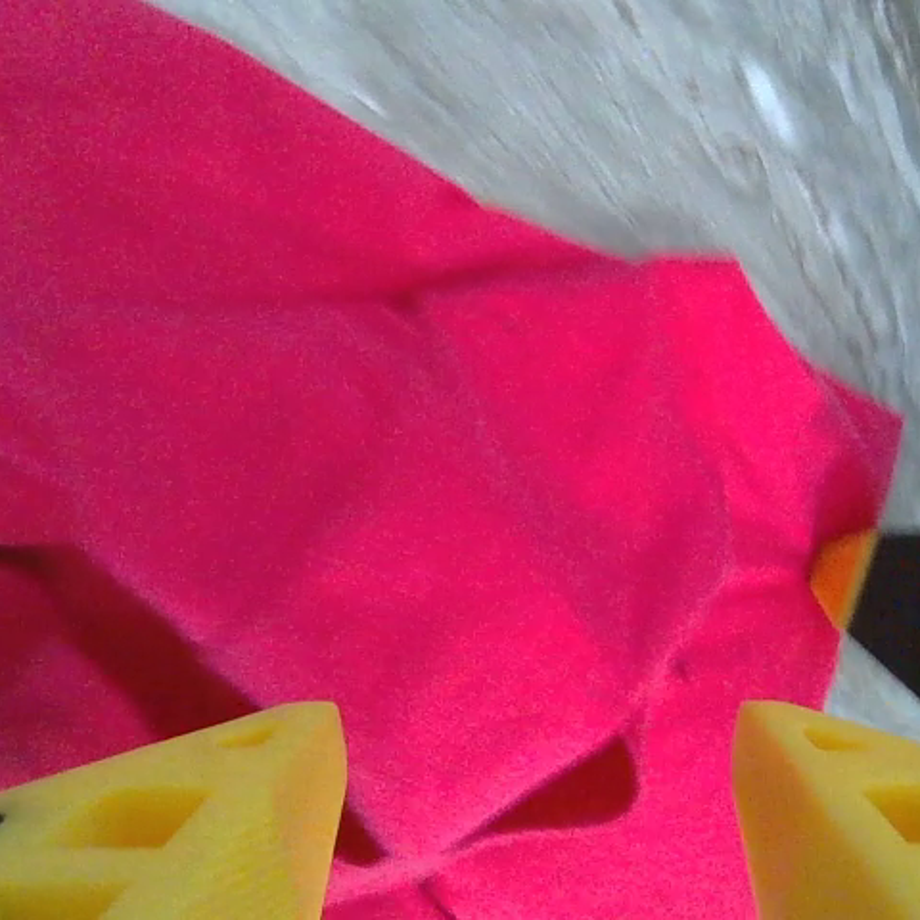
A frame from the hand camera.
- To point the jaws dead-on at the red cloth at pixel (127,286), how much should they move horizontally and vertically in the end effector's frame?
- Left: 9.6 cm / up: 3.3 cm
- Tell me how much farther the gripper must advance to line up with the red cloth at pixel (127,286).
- Approx. 10.5 cm
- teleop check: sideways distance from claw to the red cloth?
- Left: 9.6 cm
